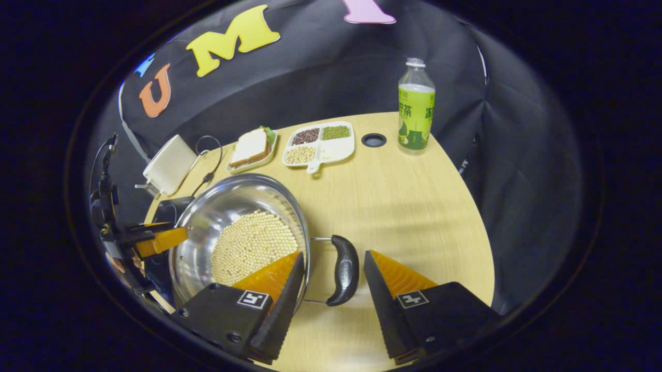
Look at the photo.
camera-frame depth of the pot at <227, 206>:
25.8 centimetres
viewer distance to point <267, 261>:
21.3 centimetres
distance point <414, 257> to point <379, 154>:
23.1 centimetres
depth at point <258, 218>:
25.9 centimetres
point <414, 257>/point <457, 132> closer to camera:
point <414, 257>
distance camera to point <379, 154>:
32.2 centimetres
